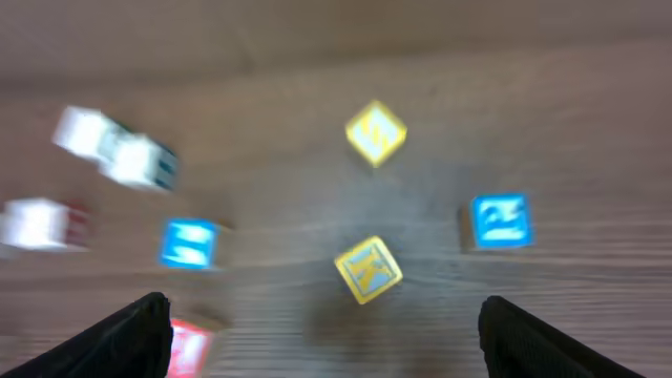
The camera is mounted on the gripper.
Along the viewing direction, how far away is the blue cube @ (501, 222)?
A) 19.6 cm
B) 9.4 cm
A
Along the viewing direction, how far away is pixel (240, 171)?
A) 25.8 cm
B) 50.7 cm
A
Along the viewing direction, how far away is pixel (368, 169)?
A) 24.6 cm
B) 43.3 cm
A
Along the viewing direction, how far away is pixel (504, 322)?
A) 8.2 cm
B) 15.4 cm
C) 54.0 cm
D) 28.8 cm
A
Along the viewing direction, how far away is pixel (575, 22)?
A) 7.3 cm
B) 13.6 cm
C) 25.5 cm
C
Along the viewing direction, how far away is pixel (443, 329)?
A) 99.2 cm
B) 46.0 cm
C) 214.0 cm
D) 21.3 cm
D
